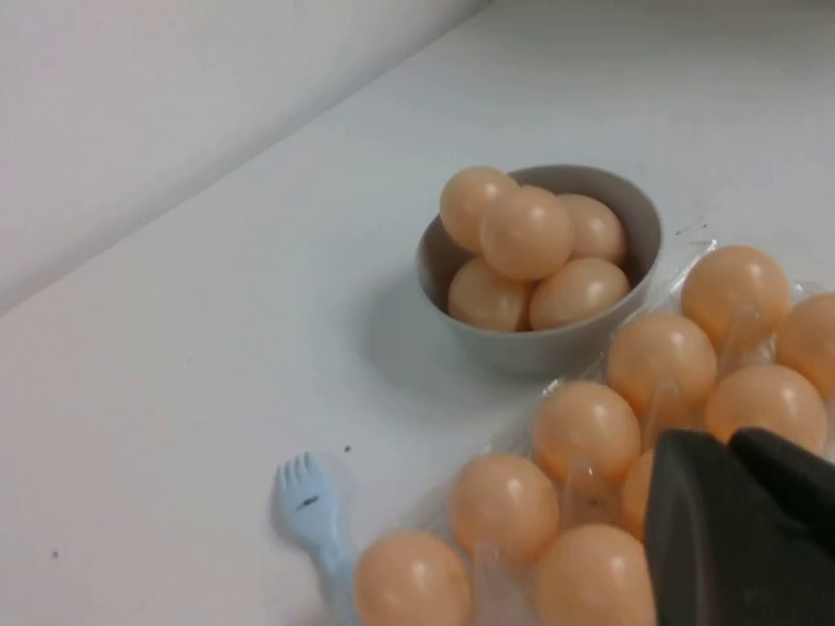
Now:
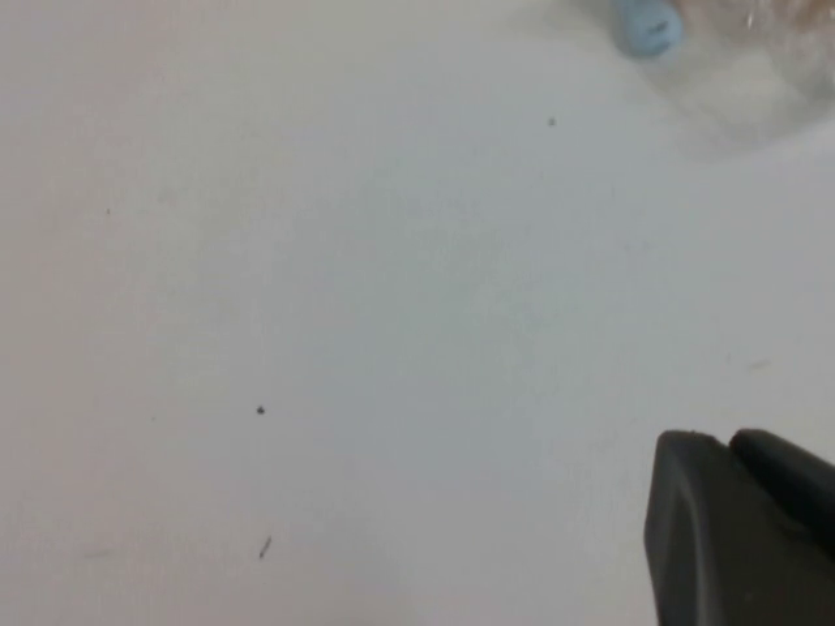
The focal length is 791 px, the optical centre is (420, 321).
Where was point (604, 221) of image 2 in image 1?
out of view
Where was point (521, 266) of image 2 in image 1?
out of view
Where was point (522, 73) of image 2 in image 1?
out of view
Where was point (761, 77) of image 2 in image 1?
out of view
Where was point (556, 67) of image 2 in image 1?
out of view
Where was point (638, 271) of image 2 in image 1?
out of view
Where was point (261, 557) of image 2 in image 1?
out of view
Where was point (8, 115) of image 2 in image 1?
out of view
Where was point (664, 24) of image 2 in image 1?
out of view
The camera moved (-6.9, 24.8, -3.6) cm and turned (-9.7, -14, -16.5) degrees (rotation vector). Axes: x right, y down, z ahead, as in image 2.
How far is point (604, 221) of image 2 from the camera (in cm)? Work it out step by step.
Match in image 1: out of view, so can't triangulate
Estimated depth ≈ 30.6 cm
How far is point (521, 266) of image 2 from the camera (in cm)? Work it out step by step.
Match in image 1: out of view, so can't triangulate
Estimated depth ≈ 30.2 cm
